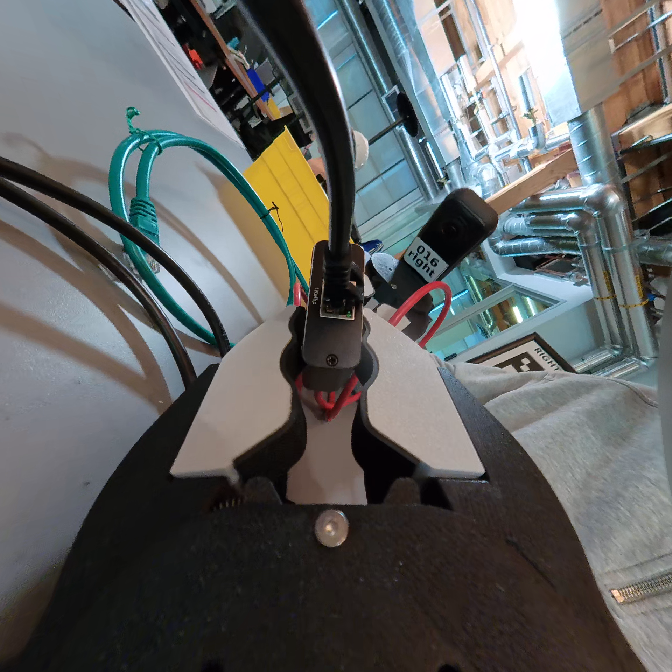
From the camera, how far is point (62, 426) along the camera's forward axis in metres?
0.088

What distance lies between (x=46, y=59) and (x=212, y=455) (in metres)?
0.268

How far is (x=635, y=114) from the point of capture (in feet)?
7.890

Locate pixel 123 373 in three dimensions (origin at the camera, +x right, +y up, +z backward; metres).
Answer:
(-0.086, -0.015, -0.114)

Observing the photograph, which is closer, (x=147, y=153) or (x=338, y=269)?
(x=338, y=269)

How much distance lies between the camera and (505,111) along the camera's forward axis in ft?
11.393

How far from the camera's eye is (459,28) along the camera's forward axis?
3699 mm

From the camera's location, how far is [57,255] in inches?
4.52

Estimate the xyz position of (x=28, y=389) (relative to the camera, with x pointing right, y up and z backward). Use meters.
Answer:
(-0.093, -0.016, -0.085)

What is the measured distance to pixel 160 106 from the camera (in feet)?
0.998

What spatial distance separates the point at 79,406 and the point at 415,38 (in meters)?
5.500

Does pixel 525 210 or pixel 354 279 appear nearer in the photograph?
pixel 354 279

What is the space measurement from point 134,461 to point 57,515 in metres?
0.037

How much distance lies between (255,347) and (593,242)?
3.180 m

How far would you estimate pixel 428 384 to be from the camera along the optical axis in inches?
3.38

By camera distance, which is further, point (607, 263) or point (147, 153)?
point (607, 263)

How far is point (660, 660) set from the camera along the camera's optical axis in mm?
179

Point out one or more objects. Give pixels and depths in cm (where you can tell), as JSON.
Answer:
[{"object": "black cord", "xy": [340, 182]}, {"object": "black switch", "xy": [333, 338], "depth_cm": 10.1}]
